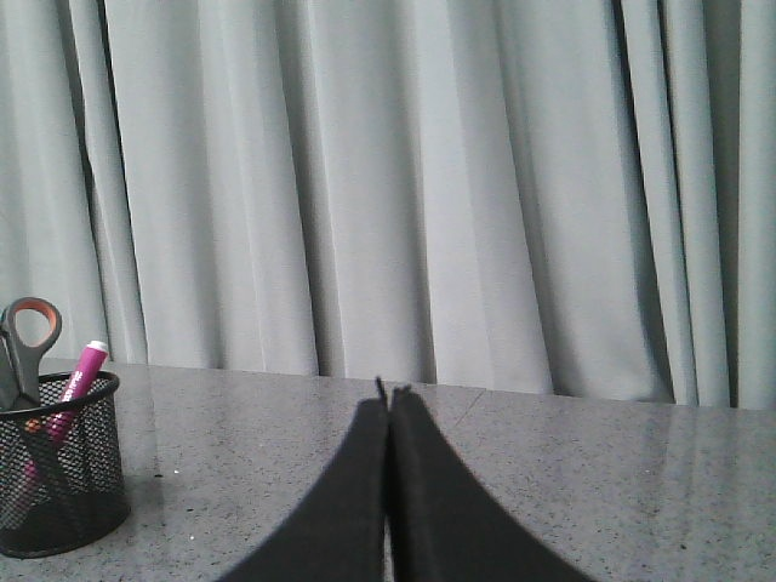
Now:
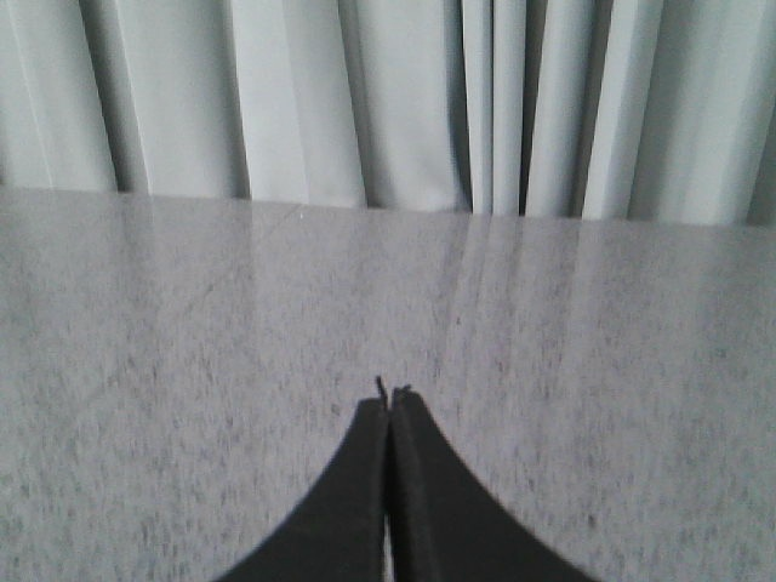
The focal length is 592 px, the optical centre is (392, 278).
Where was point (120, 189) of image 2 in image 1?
[321, 374]
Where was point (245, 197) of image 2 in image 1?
[431, 381]
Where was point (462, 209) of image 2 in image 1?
[662, 399]
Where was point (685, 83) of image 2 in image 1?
out of view
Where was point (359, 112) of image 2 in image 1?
[543, 300]
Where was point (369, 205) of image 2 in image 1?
[557, 393]
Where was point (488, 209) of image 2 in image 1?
[693, 399]
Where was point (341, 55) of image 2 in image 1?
[525, 250]
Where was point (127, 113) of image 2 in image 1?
[333, 306]
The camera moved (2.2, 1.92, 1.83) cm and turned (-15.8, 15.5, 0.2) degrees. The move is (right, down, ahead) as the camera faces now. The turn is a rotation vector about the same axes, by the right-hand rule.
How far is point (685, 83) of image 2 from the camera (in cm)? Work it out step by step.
Match in image 1: out of view, so can't triangulate
Estimated depth ≈ 57.8 cm
